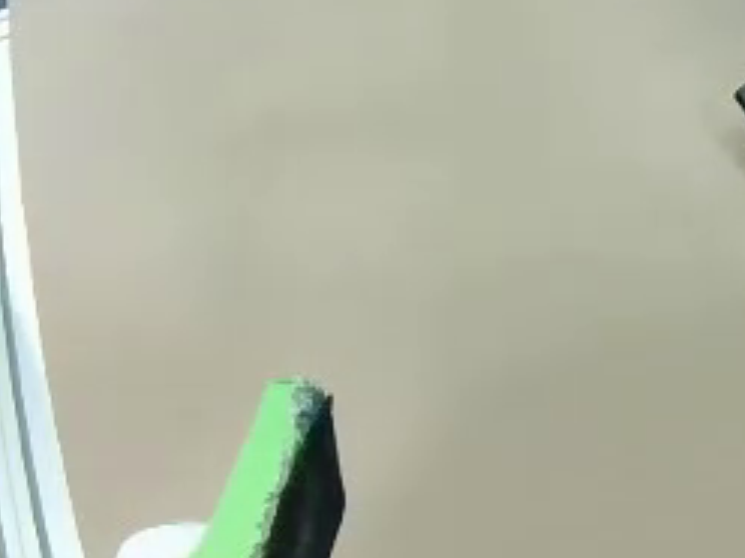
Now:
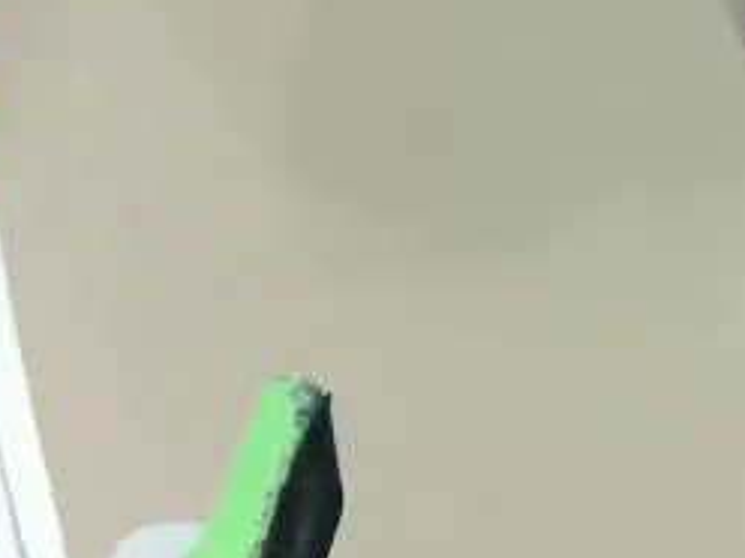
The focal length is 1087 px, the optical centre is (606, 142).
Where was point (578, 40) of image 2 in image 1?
[582, 190]
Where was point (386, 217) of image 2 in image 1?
[419, 362]
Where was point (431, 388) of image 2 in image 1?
[477, 506]
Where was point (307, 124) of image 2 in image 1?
[339, 295]
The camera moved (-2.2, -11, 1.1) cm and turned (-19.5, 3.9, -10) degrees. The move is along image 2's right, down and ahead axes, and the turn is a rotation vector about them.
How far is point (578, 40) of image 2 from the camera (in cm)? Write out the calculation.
Same point in image 1: (582, 190)
Lens distortion: small
Without the rotation = (582, 190) rotated by (19.5, -3.9, 10) degrees = (530, -201)
Parallax in y = -201 - 40 = -241 px
Pixels from centre = -201 - 142 = -343 px
Depth = (focal length × move down - pixels from centre × move ahead) / parallax = (1087 × (-11) - (-343) × 1.1) / (-241) = (-11957 - (-377.3)) / (-241) = -11579.7 / (-241) = 48.0 cm
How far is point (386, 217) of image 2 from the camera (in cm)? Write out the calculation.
Same point in image 1: (419, 362)
Lens distortion: small
Without the rotation = (419, 362) rotated by (19.5, -3.9, 10) degrees = (339, -53)
Parallax in y = -53 - 217 = -270 px
Pixels from centre = -53 - 142 = -195 px
Depth = (focal length × move down - pixels from centre × move ahead) / parallax = (1087 × (-11) - (-195) × 1.1) / (-270) = (-11957 - (-214.5)) / (-270) = -11742.5 / (-270) = 43.5 cm
